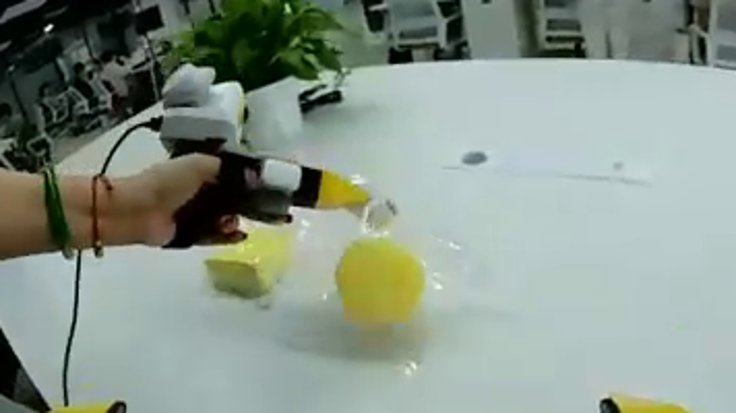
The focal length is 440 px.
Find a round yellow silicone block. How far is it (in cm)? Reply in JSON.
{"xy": [381, 275], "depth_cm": 37.1}
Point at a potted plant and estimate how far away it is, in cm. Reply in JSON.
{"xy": [269, 42], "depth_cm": 76.4}
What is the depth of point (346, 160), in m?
0.728
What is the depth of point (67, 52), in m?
4.432
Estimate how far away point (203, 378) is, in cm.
38.0
